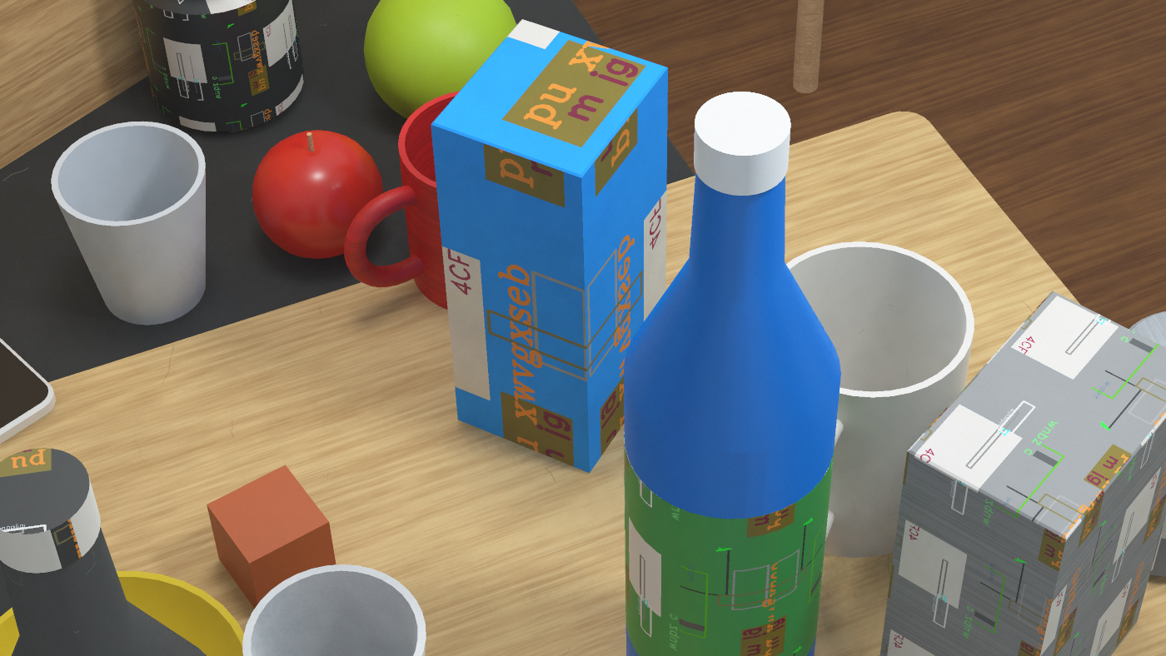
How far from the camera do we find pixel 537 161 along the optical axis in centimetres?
87.4

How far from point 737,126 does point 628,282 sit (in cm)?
25.8

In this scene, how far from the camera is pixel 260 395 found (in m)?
1.03

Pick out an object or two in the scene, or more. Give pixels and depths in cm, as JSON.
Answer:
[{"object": "box", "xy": [551, 236], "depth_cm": 90.0}, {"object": "bottle", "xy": [729, 417], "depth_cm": 75.8}]

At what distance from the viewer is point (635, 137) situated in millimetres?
906

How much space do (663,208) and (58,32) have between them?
35.1cm

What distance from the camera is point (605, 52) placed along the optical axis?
0.92 m

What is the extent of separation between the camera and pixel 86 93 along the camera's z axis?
1.16m

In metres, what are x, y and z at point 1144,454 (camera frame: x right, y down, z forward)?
(0.201, 0.045, 0.808)

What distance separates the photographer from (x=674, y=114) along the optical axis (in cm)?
248.8

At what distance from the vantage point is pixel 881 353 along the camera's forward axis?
990 millimetres

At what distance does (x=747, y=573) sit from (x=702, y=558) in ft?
0.06

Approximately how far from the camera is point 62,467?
0.61 m

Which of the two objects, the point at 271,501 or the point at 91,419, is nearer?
the point at 271,501

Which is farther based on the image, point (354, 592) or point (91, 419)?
point (91, 419)

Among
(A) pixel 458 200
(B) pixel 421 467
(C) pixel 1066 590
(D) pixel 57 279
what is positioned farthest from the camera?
(D) pixel 57 279

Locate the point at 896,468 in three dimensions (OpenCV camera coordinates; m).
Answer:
(0.128, 0.057, 0.923)

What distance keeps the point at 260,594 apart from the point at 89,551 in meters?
0.32
